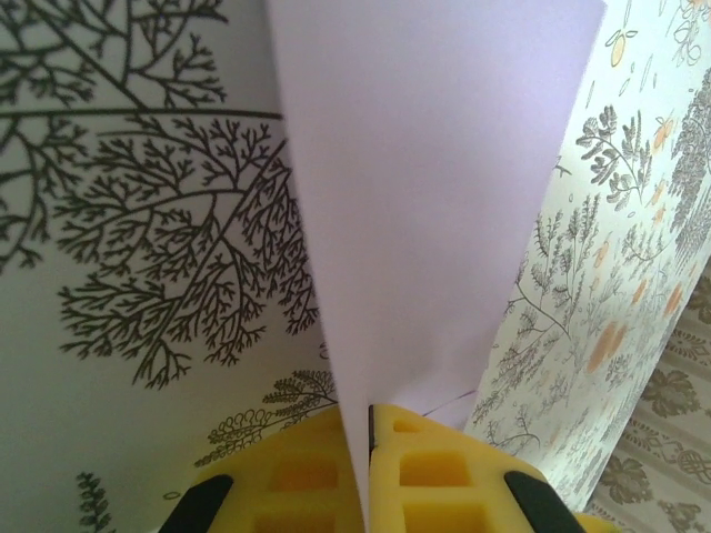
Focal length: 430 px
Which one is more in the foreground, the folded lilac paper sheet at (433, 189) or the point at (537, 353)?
the folded lilac paper sheet at (433, 189)
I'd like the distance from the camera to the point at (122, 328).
about 2.4 inches
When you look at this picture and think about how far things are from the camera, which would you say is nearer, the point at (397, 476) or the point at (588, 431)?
the point at (397, 476)
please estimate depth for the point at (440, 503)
about 2.3 inches
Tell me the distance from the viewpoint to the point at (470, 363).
about 5.8 inches
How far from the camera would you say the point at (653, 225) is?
about 10.3 inches
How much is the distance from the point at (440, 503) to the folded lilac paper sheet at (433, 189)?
about 2.5 inches
